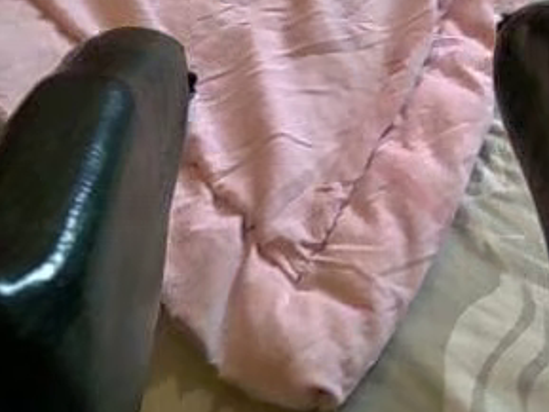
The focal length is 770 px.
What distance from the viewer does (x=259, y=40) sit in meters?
0.374

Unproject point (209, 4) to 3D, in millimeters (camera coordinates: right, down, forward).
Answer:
(-33, -102, 381)

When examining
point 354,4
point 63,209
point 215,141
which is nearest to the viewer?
point 63,209

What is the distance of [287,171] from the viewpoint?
13.16 inches

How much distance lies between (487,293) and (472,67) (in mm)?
126

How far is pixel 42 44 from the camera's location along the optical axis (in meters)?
0.345

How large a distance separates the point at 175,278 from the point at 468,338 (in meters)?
0.119

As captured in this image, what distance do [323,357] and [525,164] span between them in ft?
0.663

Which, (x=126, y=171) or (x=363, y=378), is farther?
(x=363, y=378)

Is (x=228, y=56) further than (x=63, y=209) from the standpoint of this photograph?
Yes

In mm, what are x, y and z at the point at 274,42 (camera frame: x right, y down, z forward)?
(0, -82, 374)

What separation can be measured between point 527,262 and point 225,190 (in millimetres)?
134

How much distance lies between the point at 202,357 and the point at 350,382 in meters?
0.062

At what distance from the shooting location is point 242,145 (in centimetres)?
34.0

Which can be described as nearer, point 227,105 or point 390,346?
point 390,346

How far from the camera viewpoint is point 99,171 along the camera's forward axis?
64 millimetres

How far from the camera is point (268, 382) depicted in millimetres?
290

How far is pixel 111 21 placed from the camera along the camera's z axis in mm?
358

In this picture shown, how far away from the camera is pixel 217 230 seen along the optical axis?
31.8 centimetres

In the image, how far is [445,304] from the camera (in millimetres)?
311

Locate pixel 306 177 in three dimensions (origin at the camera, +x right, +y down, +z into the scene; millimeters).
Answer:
(14, -13, 335)

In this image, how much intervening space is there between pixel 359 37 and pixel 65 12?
5.67 inches

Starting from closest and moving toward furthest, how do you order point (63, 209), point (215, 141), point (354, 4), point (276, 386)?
point (63, 209) < point (276, 386) < point (215, 141) < point (354, 4)
